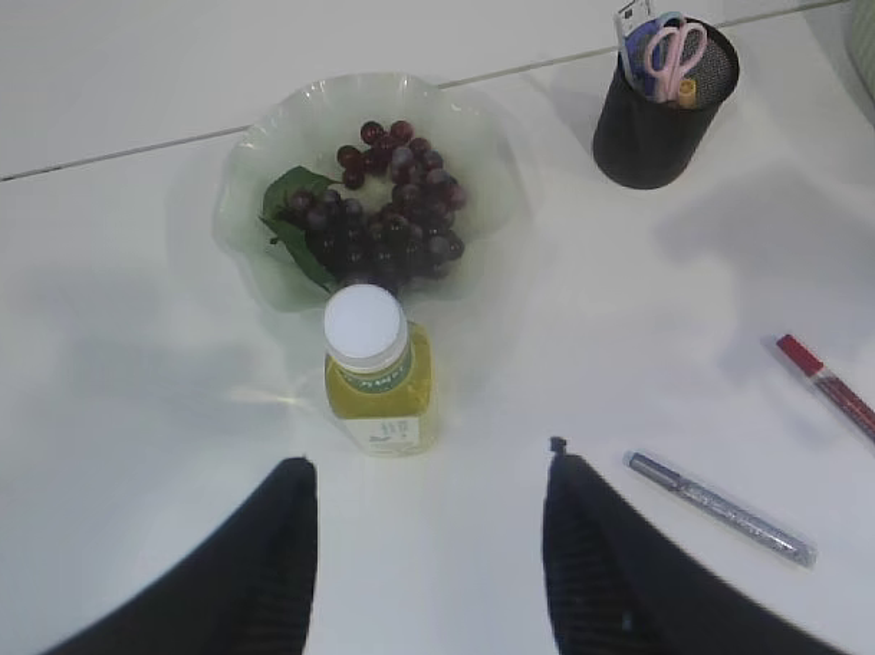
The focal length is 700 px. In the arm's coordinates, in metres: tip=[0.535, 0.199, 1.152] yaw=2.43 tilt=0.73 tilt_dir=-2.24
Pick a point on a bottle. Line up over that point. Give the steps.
Bottle: pixel (374, 377)
Where the gripper would land: (441, 572)
Gap right in the image ~ -0.033 m
Gap up in the image ~ 0.087 m
Image right, in the arm's axes = (cos(yaw), sin(yaw)) = (cos(2.43), sin(2.43)) = (-0.757, 0.653)
Image up, in the arm's axes = (-sin(yaw), cos(yaw)) = (-0.653, -0.757)
Move = gap right * image right + gap up * image up = -0.033 * (-0.757, 0.653) + 0.087 * (-0.653, -0.757) = (-0.032, -0.087) m
Target = tip + move = (0.535, 0.199) + (-0.032, -0.087) = (0.503, 0.112) m
Length of the move = sqrt((-0.032)**2 + (-0.087)**2) = 0.093 m
Lined up before moving (within 0.02 m)? 0.093 >= 0.02, so no
